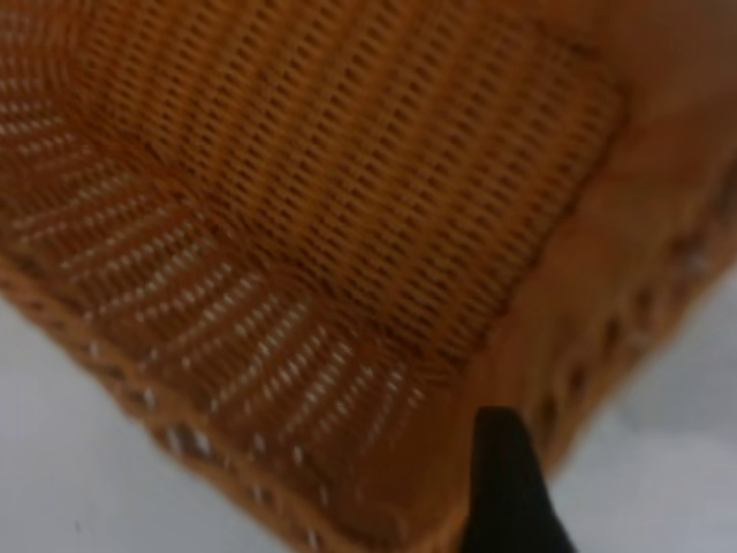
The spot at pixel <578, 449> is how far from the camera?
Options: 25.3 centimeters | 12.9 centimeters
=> 25.3 centimeters
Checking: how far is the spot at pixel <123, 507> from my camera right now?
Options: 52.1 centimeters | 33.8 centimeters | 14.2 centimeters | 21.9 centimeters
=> 33.8 centimeters
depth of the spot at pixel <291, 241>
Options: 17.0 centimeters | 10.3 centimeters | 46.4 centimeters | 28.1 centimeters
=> 28.1 centimeters
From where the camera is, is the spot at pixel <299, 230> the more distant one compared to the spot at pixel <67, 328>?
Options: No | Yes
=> Yes
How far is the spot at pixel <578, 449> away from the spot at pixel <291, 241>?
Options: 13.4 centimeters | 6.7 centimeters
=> 13.4 centimeters
